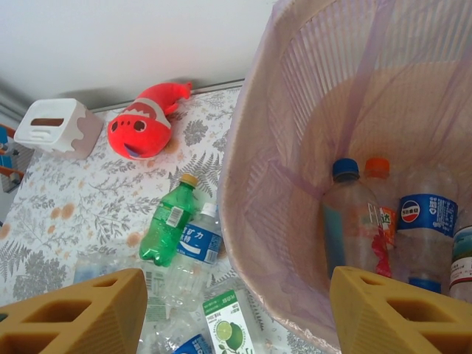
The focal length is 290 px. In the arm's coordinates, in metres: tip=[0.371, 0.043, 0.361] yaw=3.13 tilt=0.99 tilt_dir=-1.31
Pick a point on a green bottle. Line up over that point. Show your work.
Green bottle: at (174, 212)
Where the gripper would land: (279, 294)
Gap right in the image ≈ -0.231 m
Gap up in the image ≈ 0.153 m
Image right, in the arm's axes = (cos(yaw), sin(yaw)) = (cos(3.13), sin(3.13)) = (-1.000, 0.012)
Image up, in the arm's axes = (-sin(yaw), cos(yaw)) = (-0.012, -1.000)
Move = gap right * image right + gap up * image up = -0.231 * (-1.000, 0.012) + 0.153 * (-0.012, -1.000) = (0.229, -0.156) m
Goal = tip + move = (0.371, 0.043) + (0.229, -0.156) = (0.600, -0.113) m
Distance to move = sqrt(0.229^2 + (-0.156)^2) = 0.277 m
Already lined up (within 0.02 m)? 0.277 >= 0.02, so no
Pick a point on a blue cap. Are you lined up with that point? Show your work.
Blue cap: at (344, 165)
Where the gripper would land: (279, 294)
Gap right in the image ≈ 0.040 m
Gap up in the image ≈ 0.162 m
Image right, in the arm's axes = (cos(yaw), sin(yaw)) = (cos(3.13), sin(3.13)) = (-1.000, 0.012)
Image up, in the arm's axes = (-sin(yaw), cos(yaw)) = (-0.012, -1.000)
Move = gap right * image right + gap up * image up = 0.040 * (-1.000, 0.012) + 0.162 * (-0.012, -1.000) = (-0.042, -0.162) m
Goal = tip + move = (0.371, 0.043) + (-0.042, -0.162) = (0.329, -0.119) m
Distance to move = sqrt((-0.042)^2 + (-0.162)^2) = 0.167 m
Lined up (within 0.02 m)? 0.167 >= 0.02, so no
